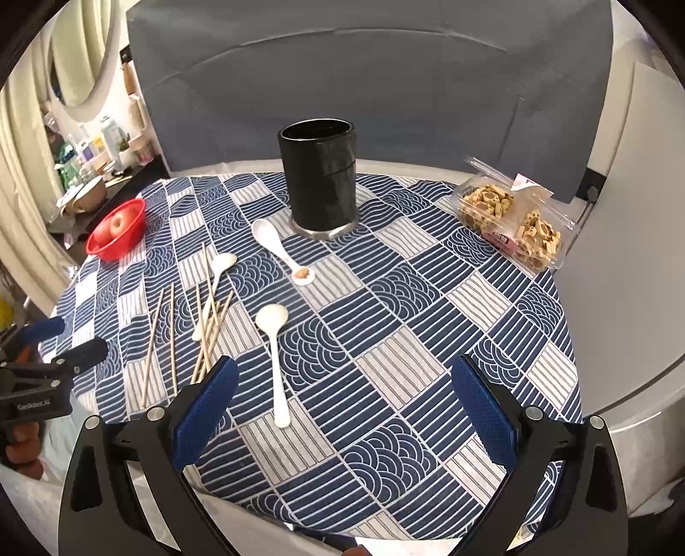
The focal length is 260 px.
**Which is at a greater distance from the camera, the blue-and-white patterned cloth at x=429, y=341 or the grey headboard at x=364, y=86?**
the grey headboard

